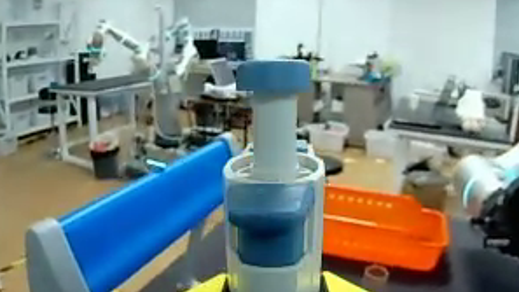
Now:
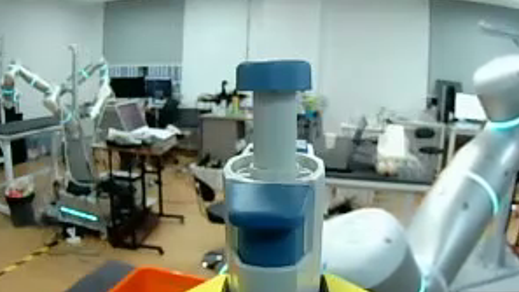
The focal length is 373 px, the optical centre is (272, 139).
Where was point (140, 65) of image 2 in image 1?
[213, 28]
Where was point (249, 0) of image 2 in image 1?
out of view
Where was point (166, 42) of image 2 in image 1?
[239, 6]
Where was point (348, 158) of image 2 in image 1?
[434, 117]
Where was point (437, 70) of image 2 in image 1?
[503, 43]
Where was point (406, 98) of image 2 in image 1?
[473, 69]
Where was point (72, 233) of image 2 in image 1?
hidden
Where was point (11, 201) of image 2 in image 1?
[95, 155]
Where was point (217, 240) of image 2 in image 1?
hidden
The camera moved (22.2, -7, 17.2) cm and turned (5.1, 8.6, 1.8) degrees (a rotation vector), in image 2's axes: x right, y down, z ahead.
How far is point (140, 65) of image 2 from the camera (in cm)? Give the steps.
Match in image 1: (213, 28)
Lens distortion: too large to triangulate
Depth by eye ≈ 559.4 cm
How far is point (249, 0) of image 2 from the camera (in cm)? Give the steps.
Match in image 1: out of view, so can't triangulate
Depth by eye ≈ 518.7 cm
